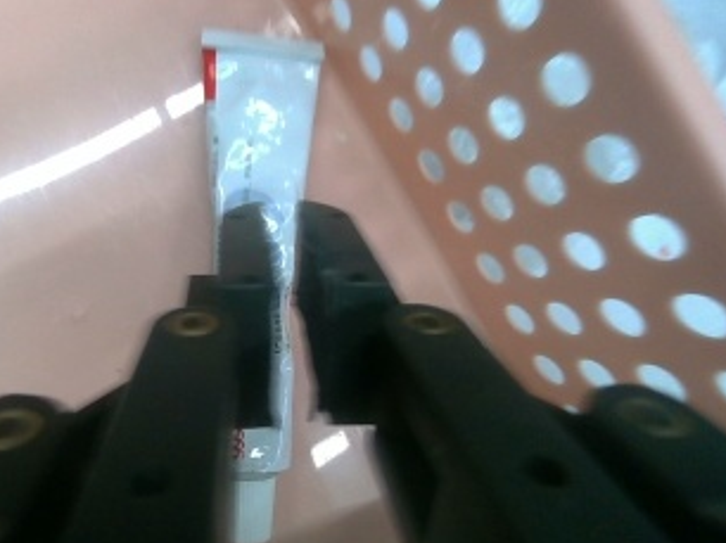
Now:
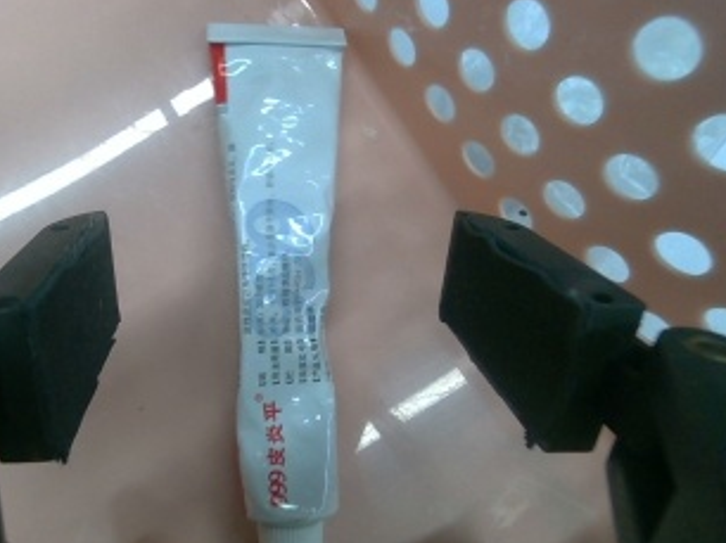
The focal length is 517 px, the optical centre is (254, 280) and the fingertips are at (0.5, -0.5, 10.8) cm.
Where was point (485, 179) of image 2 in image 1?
[436, 183]
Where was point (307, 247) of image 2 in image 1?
[276, 233]
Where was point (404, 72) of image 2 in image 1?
[372, 85]
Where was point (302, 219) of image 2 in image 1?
[274, 208]
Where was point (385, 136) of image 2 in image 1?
[354, 141]
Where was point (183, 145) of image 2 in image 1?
[173, 138]
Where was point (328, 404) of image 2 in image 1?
[287, 372]
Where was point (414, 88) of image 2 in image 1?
[380, 101]
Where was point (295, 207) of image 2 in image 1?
[269, 197]
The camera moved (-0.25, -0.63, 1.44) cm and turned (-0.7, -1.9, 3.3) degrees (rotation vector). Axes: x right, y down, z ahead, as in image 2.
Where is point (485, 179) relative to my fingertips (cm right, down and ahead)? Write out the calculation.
Same point in image 1: (436, 183)
Lens distortion: small
Corrected for the turn = (436, 183) rotated by (0.7, 1.9, -3.3) degrees = (450, 164)
Disparity in x = 450 - 485 = -35 px
Pixels from centre = 450 - 254 = 196 px
Depth = (focal length * move right - pixels from centre * move ahead) / disparity = (517 * (-0.25) - 196 * 1.44) / (-35) = (-129.25 - 282.24) / (-35) = -411.49 / (-35) = 11.8 cm
Right of the camera = (x - centre x) * depth / focal length = (485 - 254) * 11.8 / 517 = 5.3 cm
Down from the camera = (y - centre y) * depth / focal length = (179 - 280) * 11.8 / 517 = -2.3 cm
Offset = (right, down, depth) - fingertips = (5.3, -2.3, 11.8) - (0.5, -0.5, 10.8) = (4.8, -1.8, 1.0) cm
Would the fingertips close on that exact spot? maybe
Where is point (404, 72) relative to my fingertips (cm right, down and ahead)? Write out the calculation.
Same point in image 1: (372, 85)
Lens distortion: small
Corrected for the turn = (372, 85) rotated by (0.7, 1.9, -3.3) degrees = (379, 69)
Disparity in x = 379 - 404 = -25 px
Pixels from centre = 379 - 254 = 125 px
Depth = (focal length * move right - pixels from centre * move ahead) / disparity = (517 * (-0.25) - 125 * 1.44) / (-25) = (-129.25 - 180) / (-25) = -309.25 / (-25) = 12.4 cm
Right of the camera = (x - centre x) * depth / focal length = (404 - 254) * 12.4 / 517 = 3.6 cm
Down from the camera = (y - centre y) * depth / focal length = (72 - 280) * 12.4 / 517 = -5.0 cm
Offset = (right, down, depth) - fingertips = (3.6, -5.0, 12.4) - (0.5, -0.5, 10.8) = (3.1, -4.5, 1.6) cm
Would the fingertips close on that exact spot? no
